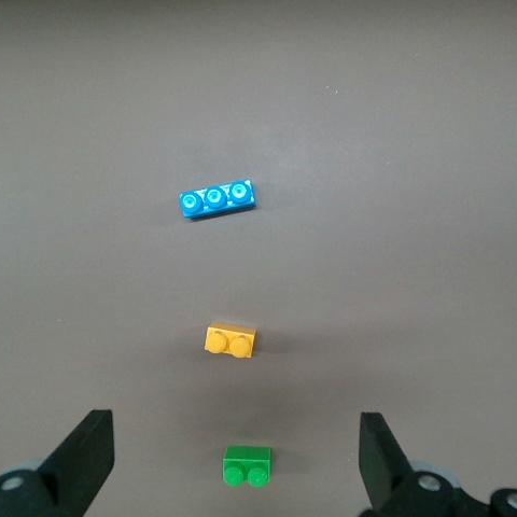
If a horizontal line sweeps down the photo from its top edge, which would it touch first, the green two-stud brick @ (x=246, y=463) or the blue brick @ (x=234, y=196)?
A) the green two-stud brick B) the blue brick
B
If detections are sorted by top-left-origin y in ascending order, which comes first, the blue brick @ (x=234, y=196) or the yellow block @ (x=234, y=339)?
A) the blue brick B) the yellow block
A
